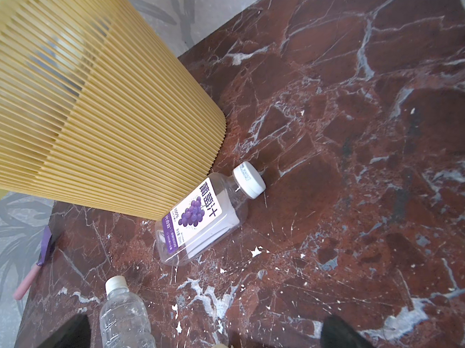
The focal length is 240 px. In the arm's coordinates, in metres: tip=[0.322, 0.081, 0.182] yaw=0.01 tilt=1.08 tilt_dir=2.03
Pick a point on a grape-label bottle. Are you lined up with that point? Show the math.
Grape-label bottle: pixel (211, 211)
Spot straight below the gripper: (321, 317)
Error right in the image ~ -0.088 m
Error up in the image ~ 0.104 m
Image right, in the arm's axes = (cos(yaw), sin(yaw)) = (cos(0.01), sin(0.01)) = (1.000, 0.010)
Image up, in the arm's axes = (-sin(yaw), cos(yaw)) = (-0.010, 1.000)
Move = error right * image right + error up * image up = -0.088 * (1.000, 0.010) + 0.104 * (-0.010, 1.000) = (-0.089, 0.103) m
New position = tip + move = (0.322, 0.081) + (-0.089, 0.103) = (0.233, 0.184) m
Distance to move = sqrt((-0.089)**2 + 0.103**2) = 0.136 m
Lined up (within 0.02 m)? 0.136 >= 0.02, so no
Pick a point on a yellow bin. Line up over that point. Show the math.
Yellow bin: pixel (32, 92)
Spot straight below the gripper: (321, 317)
Error right in the image ~ -0.120 m
Error up in the image ~ 0.150 m
Image right, in the arm's axes = (cos(yaw), sin(yaw)) = (cos(0.01), sin(0.01)) = (1.000, 0.010)
Image up, in the arm's axes = (-sin(yaw), cos(yaw)) = (-0.010, 1.000)
Move = error right * image right + error up * image up = -0.120 * (1.000, 0.010) + 0.150 * (-0.010, 1.000) = (-0.121, 0.149) m
New position = tip + move = (0.322, 0.081) + (-0.121, 0.149) = (0.201, 0.230) m
Distance to move = sqrt((-0.121)**2 + 0.149**2) = 0.192 m
Already lined up (within 0.02 m)? 0.192 >= 0.02, so no
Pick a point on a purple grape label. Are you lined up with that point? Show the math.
Purple grape label: pixel (169, 230)
Spot straight below the gripper: (321, 317)
Error right in the image ~ -0.159 m
Error up in the image ~ 0.097 m
Image right, in the arm's axes = (cos(yaw), sin(yaw)) = (cos(0.01), sin(0.01)) = (1.000, 0.010)
Image up, in the arm's axes = (-sin(yaw), cos(yaw)) = (-0.010, 1.000)
Move = error right * image right + error up * image up = -0.159 * (1.000, 0.010) + 0.097 * (-0.010, 1.000) = (-0.160, 0.095) m
New position = tip + move = (0.322, 0.081) + (-0.160, 0.095) = (0.162, 0.176) m
Distance to move = sqrt((-0.160)**2 + 0.095**2) = 0.186 m
Lined up (within 0.02 m)? 0.186 >= 0.02, so no
